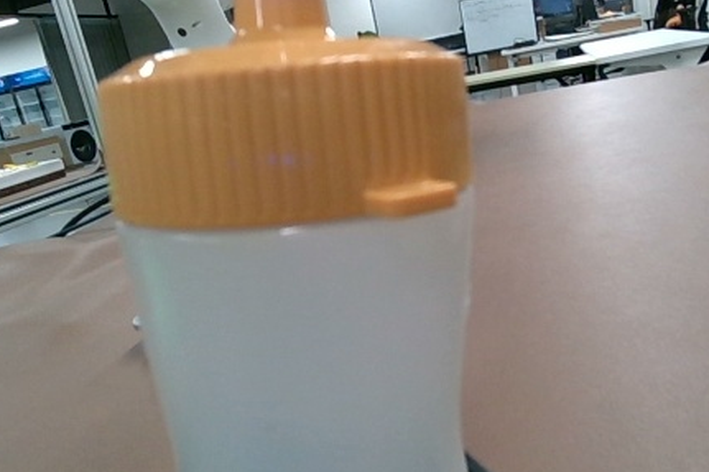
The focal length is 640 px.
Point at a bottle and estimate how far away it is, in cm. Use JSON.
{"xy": [290, 163], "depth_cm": 8.1}
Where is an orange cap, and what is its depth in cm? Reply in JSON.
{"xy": [290, 125], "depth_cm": 8.0}
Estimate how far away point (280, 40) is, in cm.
9.3
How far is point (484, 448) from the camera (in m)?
0.27
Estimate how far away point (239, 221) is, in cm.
8.1
